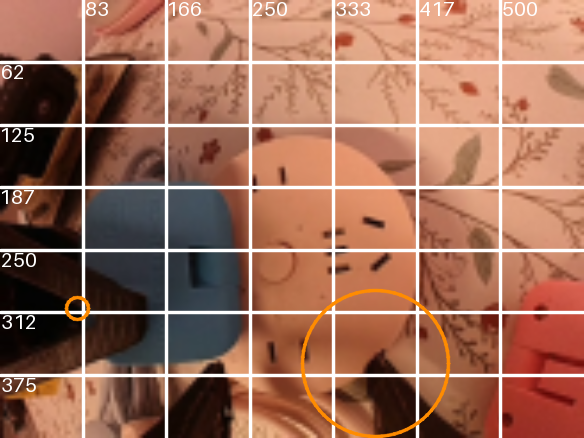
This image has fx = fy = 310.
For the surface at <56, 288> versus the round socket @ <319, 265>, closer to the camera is the surface at <56, 288>.
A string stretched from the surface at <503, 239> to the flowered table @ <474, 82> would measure 77mm.
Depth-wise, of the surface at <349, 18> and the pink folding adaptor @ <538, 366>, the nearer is the pink folding adaptor @ <538, 366>.
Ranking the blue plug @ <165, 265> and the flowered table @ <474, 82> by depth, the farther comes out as the flowered table.
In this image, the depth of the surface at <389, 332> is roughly 94mm.
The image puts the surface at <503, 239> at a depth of 106mm.
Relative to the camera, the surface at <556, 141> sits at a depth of 102mm.
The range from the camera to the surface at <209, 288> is 96mm.
